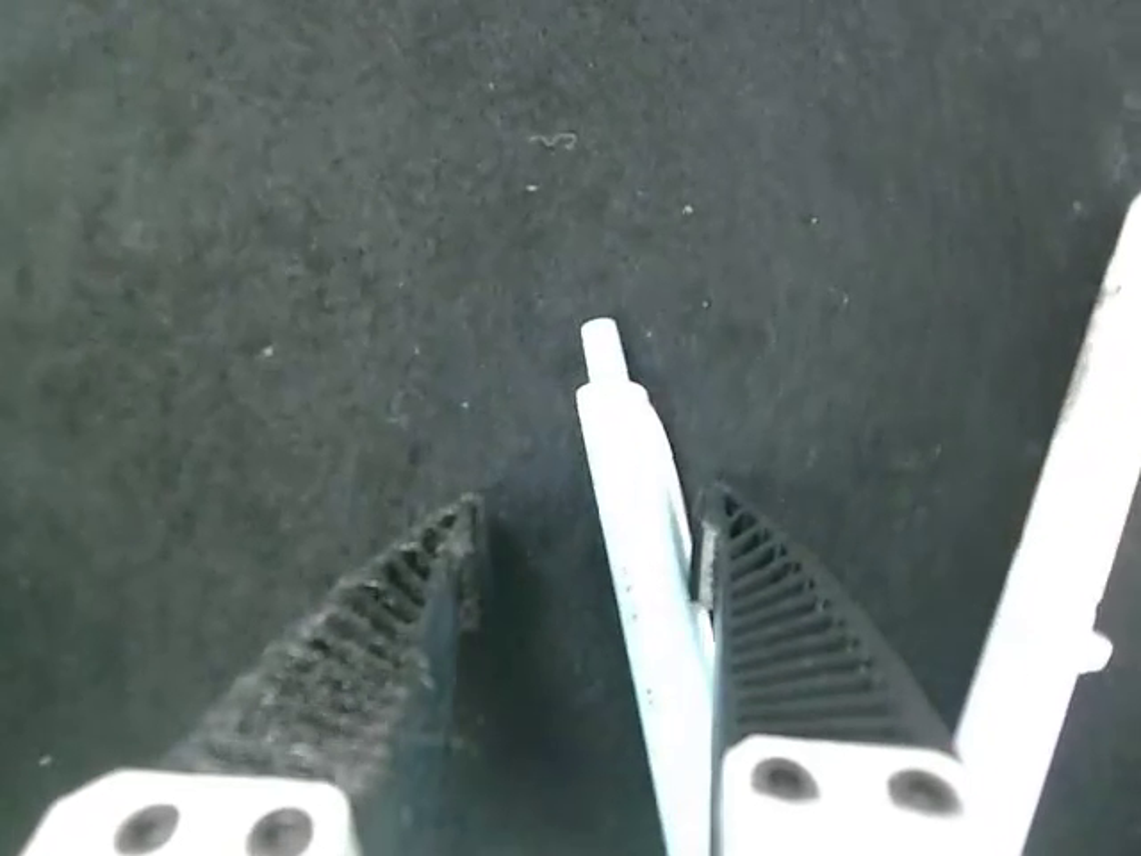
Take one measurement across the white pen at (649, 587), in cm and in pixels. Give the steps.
Actual size: about 1.2 cm
Edges: (616, 594), (689, 580)
Apparent size = sqrt((689 - 616)^2 + (594 - 580)^2) = 74 px
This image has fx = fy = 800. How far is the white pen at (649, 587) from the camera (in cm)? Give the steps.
Depth = focal length * actual size / apparent size = 800 * 1.2 / 74 = 13.0 cm
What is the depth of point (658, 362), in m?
0.133
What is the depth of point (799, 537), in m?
0.131
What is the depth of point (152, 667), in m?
0.122
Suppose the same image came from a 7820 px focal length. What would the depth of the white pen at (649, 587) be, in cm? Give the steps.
Depth = focal length * actual size / apparent size = 7820 * 1.2 / 74 = 126.8 cm
